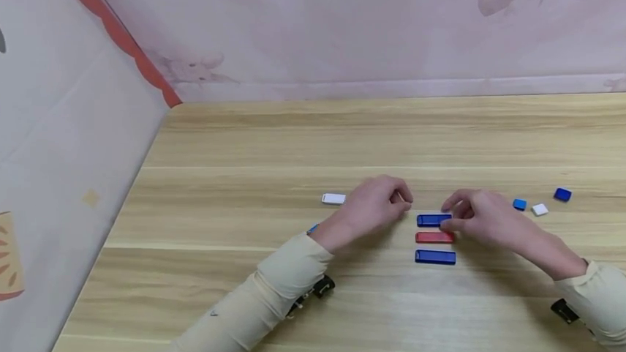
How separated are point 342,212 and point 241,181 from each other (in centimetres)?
27.3

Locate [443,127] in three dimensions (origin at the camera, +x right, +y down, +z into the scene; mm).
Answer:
(234, -96, 612)

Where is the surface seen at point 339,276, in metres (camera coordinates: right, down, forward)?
(0.038, 0.159, 0.490)

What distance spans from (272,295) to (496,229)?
0.883ft

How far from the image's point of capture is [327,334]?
0.447 meters

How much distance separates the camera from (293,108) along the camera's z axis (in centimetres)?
71.2

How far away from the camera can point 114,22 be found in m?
0.641

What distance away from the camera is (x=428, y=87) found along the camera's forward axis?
649 millimetres

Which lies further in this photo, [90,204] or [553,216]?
[90,204]

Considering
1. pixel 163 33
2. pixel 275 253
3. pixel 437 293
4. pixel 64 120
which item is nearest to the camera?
pixel 275 253

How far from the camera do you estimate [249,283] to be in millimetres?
391

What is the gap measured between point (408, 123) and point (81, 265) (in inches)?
23.17

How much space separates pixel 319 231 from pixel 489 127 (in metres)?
0.389

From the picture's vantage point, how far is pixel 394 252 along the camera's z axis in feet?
1.626

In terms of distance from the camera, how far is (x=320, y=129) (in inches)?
26.26

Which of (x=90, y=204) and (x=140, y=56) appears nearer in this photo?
(x=90, y=204)

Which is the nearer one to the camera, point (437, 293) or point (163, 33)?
point (437, 293)

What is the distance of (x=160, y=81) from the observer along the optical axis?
0.743 meters

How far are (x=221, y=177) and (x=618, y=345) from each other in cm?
60.7

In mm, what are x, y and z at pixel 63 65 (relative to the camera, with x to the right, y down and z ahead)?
(-360, -176, 575)

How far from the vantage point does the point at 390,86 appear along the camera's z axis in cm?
66.1

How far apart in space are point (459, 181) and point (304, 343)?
352 millimetres

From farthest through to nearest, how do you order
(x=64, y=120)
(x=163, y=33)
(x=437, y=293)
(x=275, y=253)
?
(x=163, y=33) > (x=64, y=120) > (x=437, y=293) > (x=275, y=253)
